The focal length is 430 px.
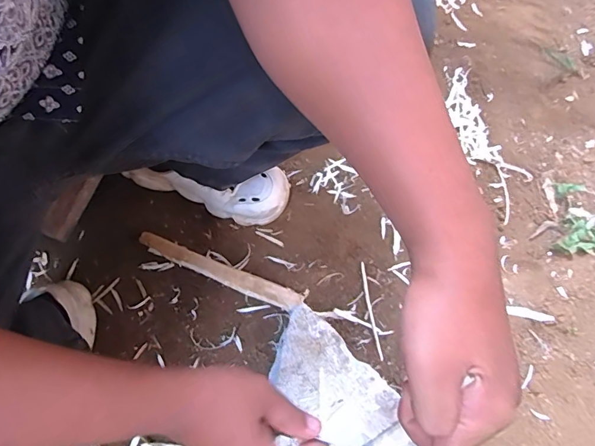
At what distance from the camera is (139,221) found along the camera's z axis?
2.188 ft

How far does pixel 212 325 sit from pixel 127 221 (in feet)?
0.729

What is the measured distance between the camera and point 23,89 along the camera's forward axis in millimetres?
279

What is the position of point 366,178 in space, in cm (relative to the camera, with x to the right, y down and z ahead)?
(4.2, -2.8, 27.3)

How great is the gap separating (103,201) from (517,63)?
76.2 centimetres

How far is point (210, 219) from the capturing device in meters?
0.668

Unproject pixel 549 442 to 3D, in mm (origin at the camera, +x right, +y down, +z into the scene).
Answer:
(345, 304, 628)

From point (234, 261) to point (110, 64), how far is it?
38.3 cm

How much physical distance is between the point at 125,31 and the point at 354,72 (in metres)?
0.182

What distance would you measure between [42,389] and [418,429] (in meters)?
0.220

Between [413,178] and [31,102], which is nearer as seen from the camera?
[413,178]

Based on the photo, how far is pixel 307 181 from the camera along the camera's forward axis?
2.167ft

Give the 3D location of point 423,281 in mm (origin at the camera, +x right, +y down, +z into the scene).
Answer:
(73, 34, 258)

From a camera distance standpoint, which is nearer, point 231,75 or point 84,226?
point 231,75

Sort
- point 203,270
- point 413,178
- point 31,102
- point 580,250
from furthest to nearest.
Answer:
point 580,250 > point 203,270 > point 31,102 > point 413,178

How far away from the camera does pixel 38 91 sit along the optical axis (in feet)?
0.927

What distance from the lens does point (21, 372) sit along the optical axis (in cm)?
22.2

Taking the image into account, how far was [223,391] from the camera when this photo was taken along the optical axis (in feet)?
1.011

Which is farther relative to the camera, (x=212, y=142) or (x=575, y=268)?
(x=575, y=268)

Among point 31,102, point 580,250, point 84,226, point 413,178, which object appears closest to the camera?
point 413,178

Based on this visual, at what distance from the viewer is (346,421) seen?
46.2cm

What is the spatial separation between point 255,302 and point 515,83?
60.6cm

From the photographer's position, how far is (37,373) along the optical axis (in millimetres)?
228
